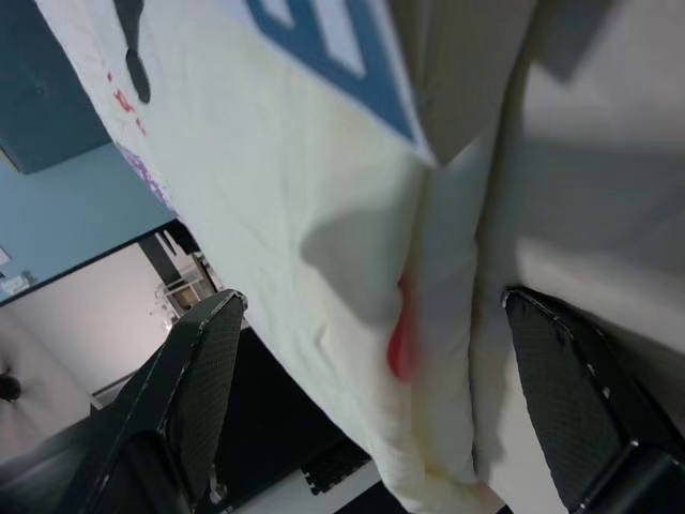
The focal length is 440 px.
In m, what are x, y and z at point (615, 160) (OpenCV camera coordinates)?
(0.042, -0.014, 0.068)

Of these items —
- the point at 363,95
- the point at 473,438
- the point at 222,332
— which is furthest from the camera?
the point at 473,438

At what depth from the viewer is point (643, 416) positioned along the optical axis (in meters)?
0.066

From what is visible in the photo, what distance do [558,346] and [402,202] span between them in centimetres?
4.1

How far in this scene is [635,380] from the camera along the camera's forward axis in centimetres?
7.1

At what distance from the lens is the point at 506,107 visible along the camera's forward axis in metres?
0.078

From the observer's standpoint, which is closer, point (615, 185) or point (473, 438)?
point (615, 185)

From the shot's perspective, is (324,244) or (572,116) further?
(324,244)

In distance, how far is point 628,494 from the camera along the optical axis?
2.65 inches

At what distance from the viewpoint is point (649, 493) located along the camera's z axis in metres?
0.066

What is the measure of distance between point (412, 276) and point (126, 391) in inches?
2.36

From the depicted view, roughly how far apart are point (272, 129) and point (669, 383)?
102 mm

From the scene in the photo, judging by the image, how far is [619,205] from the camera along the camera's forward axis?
7.2 cm

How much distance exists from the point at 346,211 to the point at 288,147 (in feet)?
0.076

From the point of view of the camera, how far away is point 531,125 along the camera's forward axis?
0.248 ft

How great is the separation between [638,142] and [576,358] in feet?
0.122

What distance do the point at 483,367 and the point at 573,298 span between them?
0.149ft

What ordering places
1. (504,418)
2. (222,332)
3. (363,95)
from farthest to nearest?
(504,418) → (222,332) → (363,95)

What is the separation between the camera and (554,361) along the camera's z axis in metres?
0.084

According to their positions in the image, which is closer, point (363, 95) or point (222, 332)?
point (363, 95)

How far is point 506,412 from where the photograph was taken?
0.131m

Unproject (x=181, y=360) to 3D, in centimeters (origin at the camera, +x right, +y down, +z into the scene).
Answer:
(-2.8, 1.9, 7.5)

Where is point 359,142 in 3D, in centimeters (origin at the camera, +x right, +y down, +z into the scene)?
(0.3, -2.0, 8.1)
